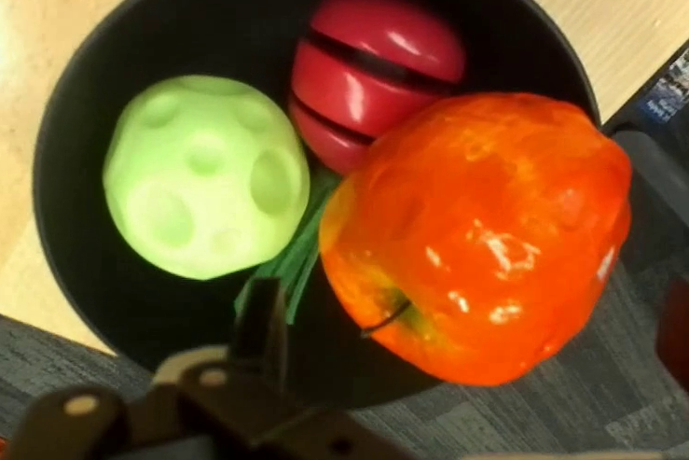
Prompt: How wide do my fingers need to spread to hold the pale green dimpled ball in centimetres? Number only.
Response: 7.0

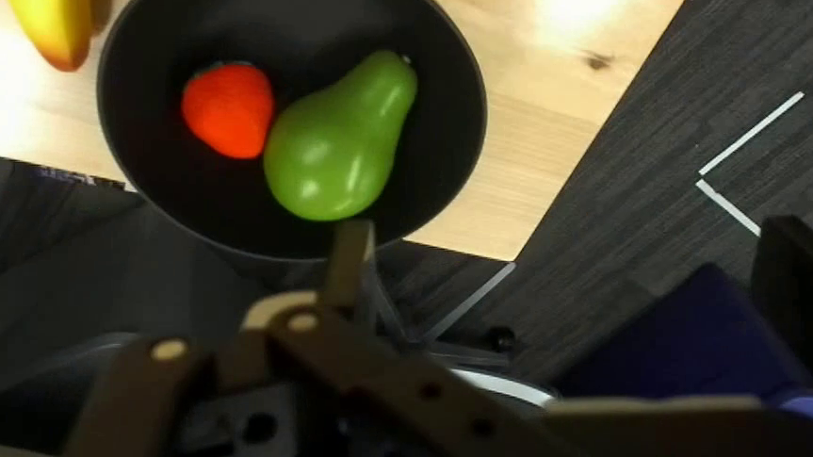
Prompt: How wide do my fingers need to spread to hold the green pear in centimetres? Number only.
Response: 6.4

